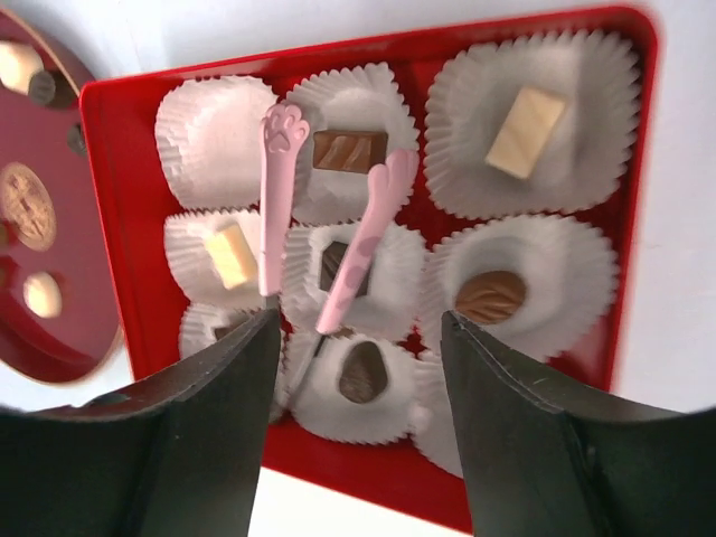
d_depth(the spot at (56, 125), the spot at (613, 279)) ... 142 mm.
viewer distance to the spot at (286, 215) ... 228 mm.
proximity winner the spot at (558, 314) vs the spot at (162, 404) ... The spot at (162, 404).
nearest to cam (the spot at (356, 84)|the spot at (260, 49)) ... The spot at (356, 84).
